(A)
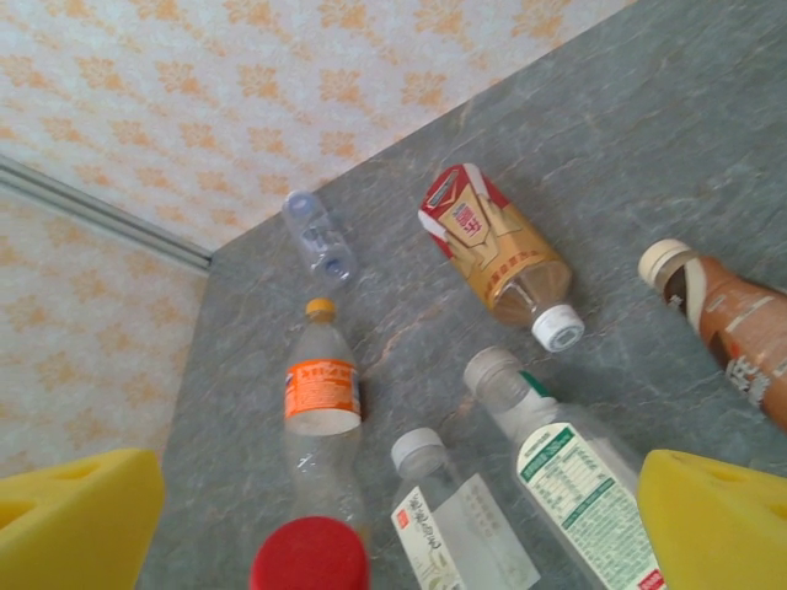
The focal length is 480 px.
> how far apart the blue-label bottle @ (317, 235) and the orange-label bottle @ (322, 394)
Roughly 0.205 m
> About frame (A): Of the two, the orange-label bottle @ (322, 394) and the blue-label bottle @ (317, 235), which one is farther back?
The blue-label bottle
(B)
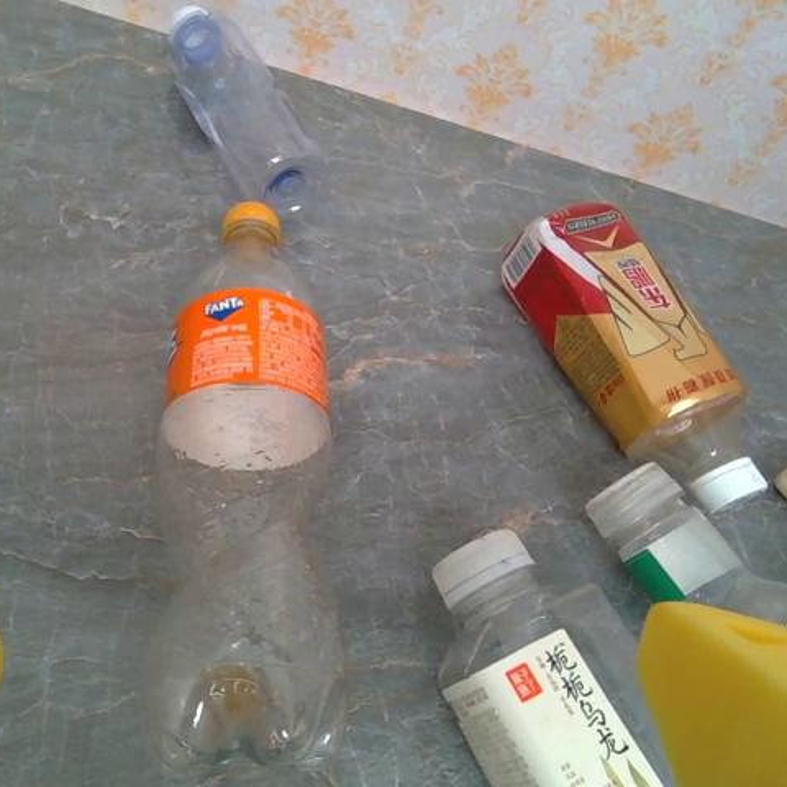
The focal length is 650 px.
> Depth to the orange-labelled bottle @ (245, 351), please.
Roughly 0.251 m
